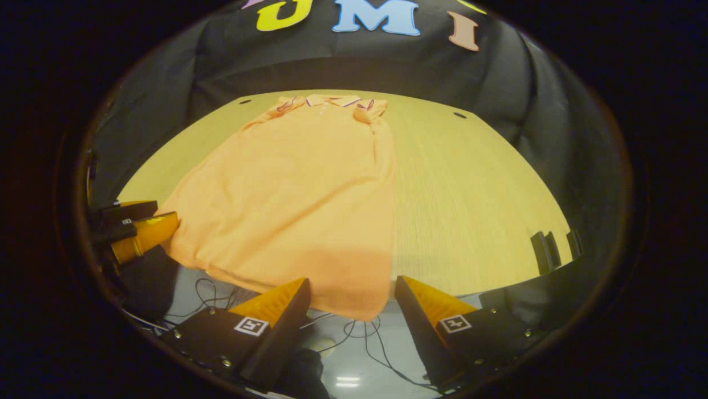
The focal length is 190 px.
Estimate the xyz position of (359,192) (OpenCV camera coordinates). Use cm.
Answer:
(0.6, -0.8, 20.2)

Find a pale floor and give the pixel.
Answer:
(351, 374)

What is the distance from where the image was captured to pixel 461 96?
0.57 m

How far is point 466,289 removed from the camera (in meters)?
0.13

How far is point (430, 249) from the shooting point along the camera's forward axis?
0.16 metres

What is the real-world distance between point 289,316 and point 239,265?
0.08 meters

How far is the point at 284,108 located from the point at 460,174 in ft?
1.33

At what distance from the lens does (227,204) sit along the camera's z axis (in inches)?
6.84

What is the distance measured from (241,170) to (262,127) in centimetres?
16.3

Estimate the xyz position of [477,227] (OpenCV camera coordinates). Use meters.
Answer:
(0.150, 0.038, 0.181)

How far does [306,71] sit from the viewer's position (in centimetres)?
56.7

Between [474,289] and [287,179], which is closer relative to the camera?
[474,289]

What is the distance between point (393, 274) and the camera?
0.469 ft

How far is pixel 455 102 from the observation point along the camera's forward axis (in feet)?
1.98

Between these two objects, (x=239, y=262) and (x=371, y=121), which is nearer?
(x=239, y=262)

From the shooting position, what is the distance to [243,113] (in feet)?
1.37

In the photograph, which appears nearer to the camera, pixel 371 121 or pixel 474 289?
pixel 474 289

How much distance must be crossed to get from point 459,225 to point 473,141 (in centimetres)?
31.6
